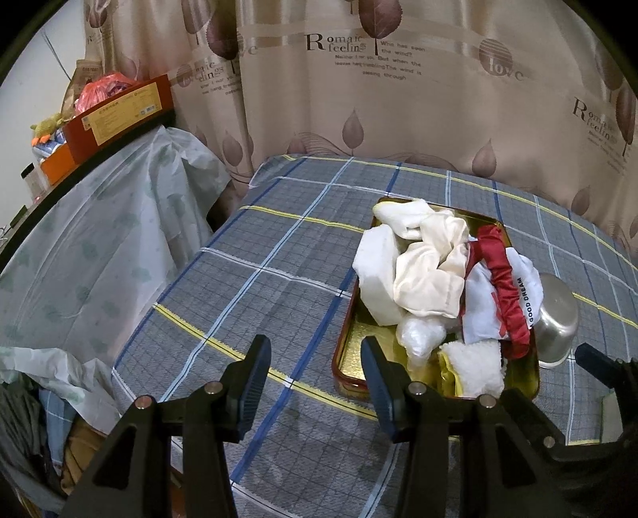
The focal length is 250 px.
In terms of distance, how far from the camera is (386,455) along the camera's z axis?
0.15 metres

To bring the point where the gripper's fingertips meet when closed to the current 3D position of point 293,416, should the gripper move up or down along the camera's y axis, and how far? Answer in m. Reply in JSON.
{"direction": "down", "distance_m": 0.083}

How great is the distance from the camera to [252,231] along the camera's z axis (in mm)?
348

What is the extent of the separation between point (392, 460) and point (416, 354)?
89 millimetres

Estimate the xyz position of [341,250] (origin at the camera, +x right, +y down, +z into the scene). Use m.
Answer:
(0.034, -0.030, 0.305)

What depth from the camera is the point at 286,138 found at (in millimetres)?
507

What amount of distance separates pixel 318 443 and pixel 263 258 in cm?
22.5

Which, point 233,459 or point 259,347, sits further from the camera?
point 233,459

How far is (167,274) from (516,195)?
2.917 feet

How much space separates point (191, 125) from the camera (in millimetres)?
581

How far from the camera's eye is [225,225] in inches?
14.87

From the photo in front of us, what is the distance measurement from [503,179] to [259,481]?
608 millimetres

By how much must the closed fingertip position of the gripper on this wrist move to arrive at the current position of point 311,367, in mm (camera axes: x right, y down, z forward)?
(-3, 49, 77)

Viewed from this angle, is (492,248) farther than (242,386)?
Yes

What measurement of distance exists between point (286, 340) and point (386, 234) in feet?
0.45

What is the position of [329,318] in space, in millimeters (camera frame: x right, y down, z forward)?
(15, 44, 242)

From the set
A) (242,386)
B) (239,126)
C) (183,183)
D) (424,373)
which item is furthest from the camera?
(183,183)

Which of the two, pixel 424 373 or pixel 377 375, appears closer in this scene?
pixel 377 375

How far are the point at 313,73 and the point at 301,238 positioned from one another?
14.61 inches

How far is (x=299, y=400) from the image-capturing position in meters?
0.19

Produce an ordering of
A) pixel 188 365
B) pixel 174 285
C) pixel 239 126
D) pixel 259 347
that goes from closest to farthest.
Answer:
pixel 259 347
pixel 188 365
pixel 174 285
pixel 239 126

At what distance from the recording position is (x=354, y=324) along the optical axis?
229 mm

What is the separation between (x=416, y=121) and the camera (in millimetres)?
377

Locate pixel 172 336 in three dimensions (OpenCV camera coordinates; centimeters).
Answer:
(-16.2, 7.1, 23.8)

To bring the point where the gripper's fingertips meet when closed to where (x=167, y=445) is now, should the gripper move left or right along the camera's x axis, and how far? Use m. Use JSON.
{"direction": "left", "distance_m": 0.051}

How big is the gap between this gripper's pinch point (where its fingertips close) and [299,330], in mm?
108

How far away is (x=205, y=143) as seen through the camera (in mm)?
618
